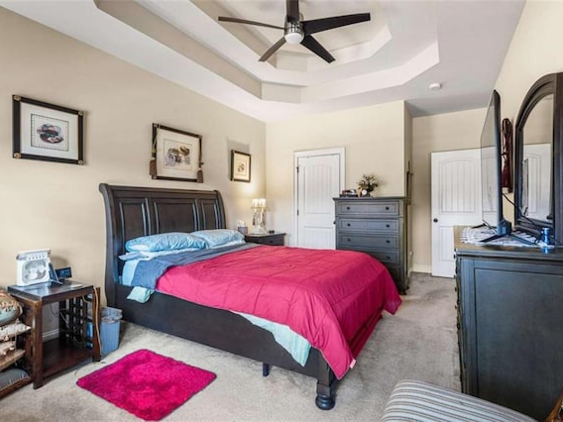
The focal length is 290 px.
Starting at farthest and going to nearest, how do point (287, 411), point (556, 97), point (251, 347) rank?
point (251, 347) > point (287, 411) > point (556, 97)

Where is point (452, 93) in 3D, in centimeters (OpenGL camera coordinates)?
(242, 166, -408)

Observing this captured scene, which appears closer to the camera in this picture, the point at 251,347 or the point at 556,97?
the point at 556,97

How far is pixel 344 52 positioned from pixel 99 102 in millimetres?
2886

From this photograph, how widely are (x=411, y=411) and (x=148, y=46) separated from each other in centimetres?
348

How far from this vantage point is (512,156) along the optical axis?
2443 mm

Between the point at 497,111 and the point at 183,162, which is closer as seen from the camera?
the point at 497,111

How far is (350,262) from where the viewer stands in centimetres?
264

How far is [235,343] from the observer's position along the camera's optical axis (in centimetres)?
217

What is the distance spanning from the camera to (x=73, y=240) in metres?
2.82

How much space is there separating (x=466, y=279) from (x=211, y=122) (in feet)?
12.7

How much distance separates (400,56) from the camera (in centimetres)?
356

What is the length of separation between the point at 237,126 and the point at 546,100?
3996 millimetres

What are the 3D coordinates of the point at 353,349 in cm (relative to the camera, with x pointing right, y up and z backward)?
(52, -99, -209)

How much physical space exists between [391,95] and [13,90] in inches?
165

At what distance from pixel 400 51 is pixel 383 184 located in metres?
1.84

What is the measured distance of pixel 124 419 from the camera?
171 cm

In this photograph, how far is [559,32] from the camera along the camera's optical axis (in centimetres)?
157

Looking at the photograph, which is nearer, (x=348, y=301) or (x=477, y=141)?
(x=348, y=301)

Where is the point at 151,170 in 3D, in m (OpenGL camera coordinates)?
(-1.52, 0.47, -3.50)

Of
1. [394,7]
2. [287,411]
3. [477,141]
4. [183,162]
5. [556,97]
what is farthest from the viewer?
[477,141]

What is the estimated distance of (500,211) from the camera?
2000mm

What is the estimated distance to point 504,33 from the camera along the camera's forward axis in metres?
2.58
